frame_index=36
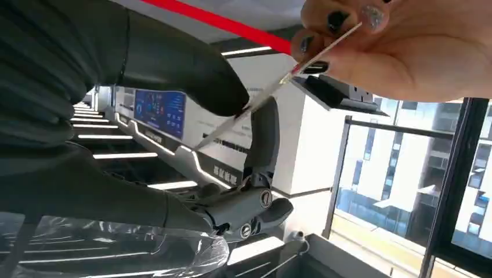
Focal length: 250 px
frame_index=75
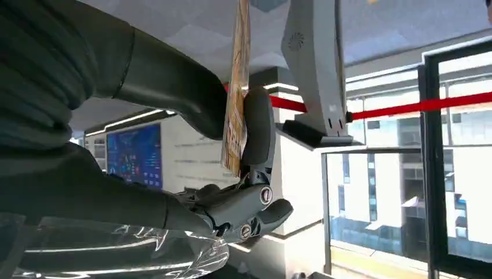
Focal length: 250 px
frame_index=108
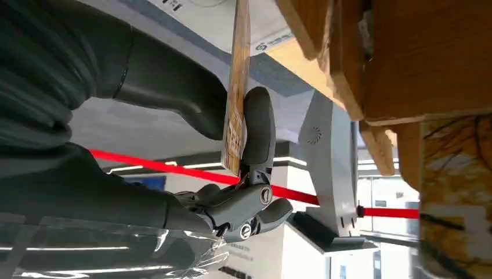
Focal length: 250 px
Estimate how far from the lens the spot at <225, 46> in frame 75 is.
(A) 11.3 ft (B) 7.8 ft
B

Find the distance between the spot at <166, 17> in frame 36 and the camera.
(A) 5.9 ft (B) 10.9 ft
B

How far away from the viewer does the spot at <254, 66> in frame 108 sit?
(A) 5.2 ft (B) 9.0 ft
A

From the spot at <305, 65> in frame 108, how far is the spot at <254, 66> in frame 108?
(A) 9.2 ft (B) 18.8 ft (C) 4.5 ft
C

